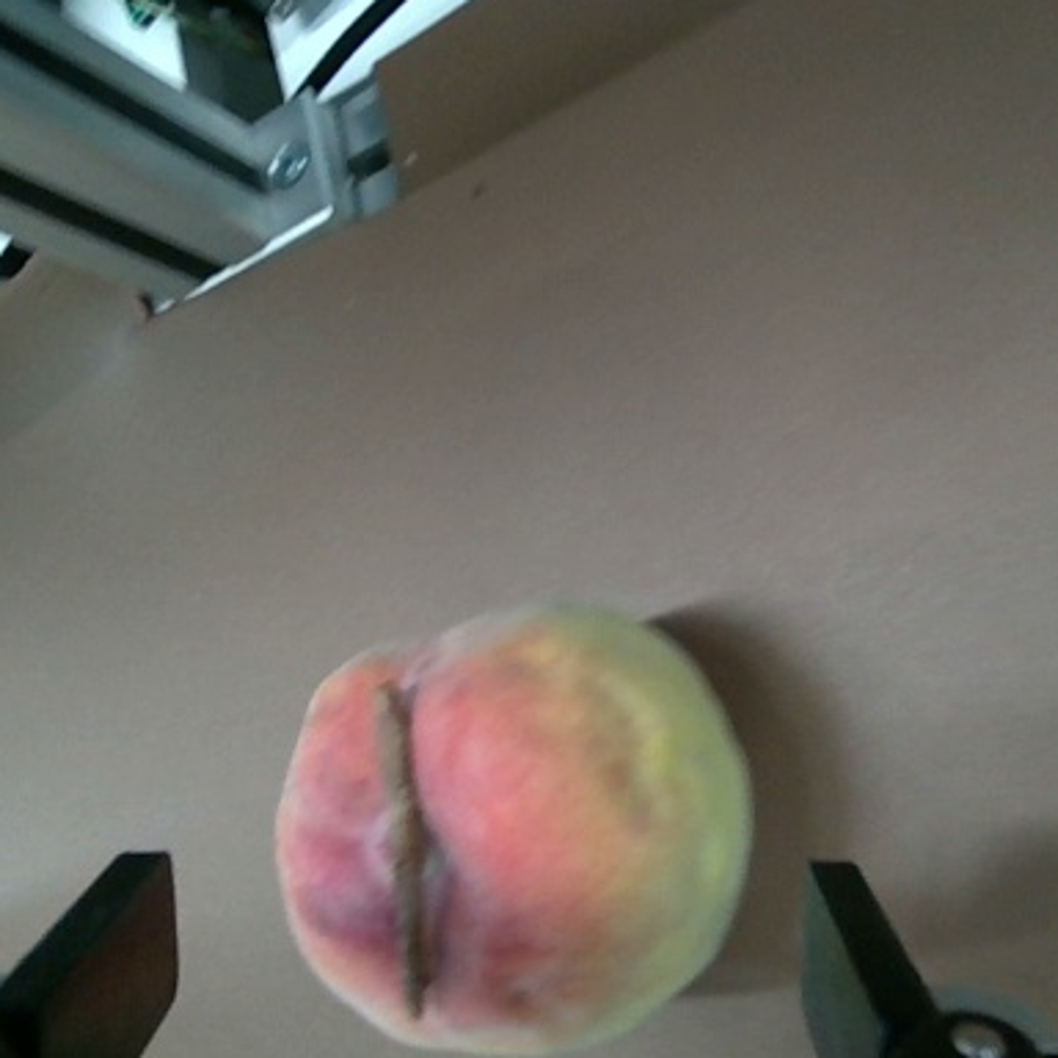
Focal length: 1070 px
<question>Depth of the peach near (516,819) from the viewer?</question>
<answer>Somewhere near 16.3 cm.</answer>
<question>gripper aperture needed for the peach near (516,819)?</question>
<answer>8.2 cm or so.</answer>
